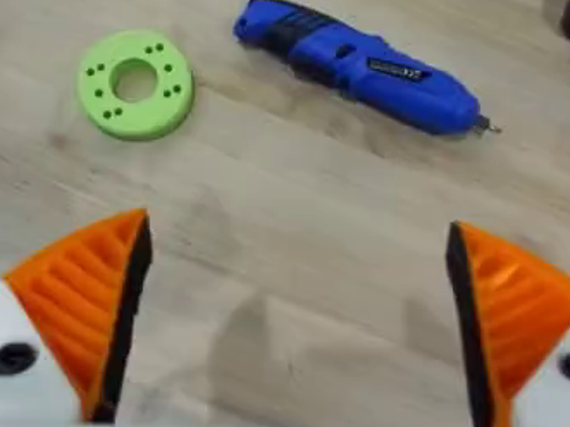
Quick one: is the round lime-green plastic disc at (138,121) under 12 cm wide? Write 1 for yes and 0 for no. 1
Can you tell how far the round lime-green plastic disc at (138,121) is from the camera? 48.9 cm
